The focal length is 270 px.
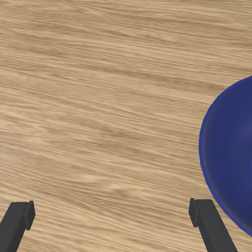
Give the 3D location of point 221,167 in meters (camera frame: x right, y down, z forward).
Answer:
(0.090, 0.039, 0.251)

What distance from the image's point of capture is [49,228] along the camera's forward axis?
252mm

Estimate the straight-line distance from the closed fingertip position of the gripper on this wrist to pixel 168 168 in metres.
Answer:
0.102

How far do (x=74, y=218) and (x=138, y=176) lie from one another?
0.243ft

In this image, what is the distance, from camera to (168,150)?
0.894 feet

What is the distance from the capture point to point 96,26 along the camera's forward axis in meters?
0.343

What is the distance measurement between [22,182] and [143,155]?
0.417 feet

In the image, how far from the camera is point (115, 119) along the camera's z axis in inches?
11.43

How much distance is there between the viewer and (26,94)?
312 millimetres

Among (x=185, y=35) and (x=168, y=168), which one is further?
(x=185, y=35)

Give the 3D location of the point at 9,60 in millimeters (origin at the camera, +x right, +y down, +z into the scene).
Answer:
(-147, -82, 333)

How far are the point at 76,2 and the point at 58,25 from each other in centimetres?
4.4

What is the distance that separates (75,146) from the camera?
28.2 centimetres

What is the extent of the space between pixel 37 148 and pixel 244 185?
21.0 cm

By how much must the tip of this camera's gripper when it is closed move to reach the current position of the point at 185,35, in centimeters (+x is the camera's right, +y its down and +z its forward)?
(8.2, -16.5, 14.9)

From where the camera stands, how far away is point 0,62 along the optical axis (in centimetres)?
33.3

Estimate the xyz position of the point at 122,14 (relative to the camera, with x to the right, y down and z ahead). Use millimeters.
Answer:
(-5, -146, 347)

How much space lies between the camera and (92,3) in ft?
1.176

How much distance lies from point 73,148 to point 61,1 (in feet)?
0.709

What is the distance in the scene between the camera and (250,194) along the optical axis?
24.5cm

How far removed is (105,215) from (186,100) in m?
0.147
